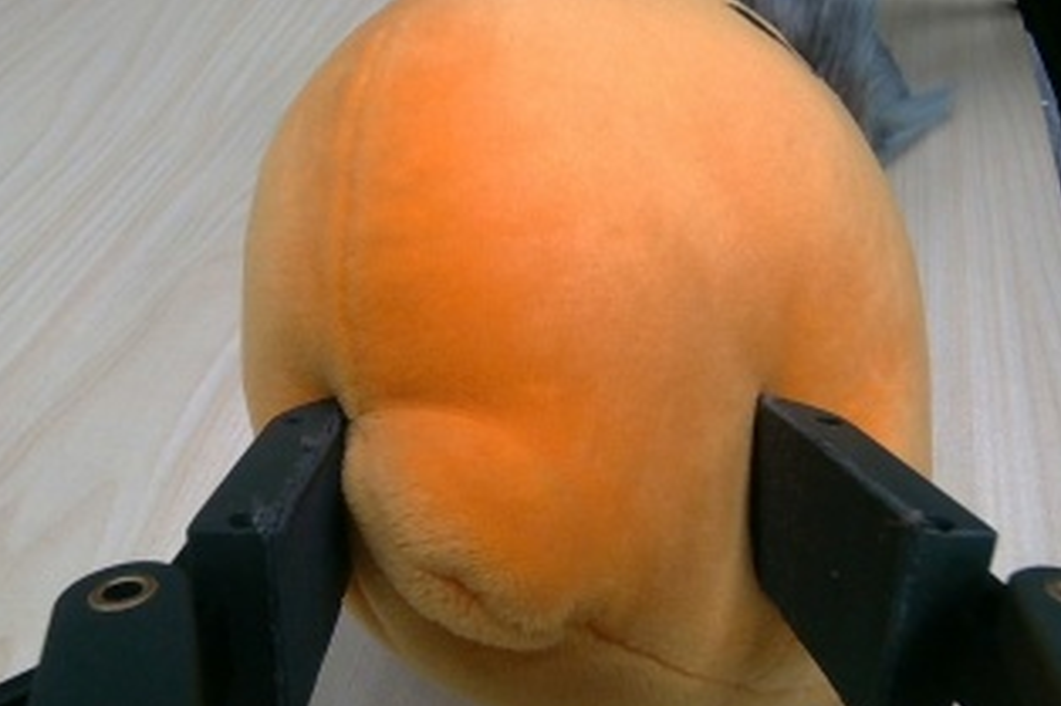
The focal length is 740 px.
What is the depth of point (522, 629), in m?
0.08
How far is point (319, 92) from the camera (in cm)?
9.0
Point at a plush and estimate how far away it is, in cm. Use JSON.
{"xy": [582, 251], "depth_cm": 8.0}
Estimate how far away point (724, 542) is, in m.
0.09
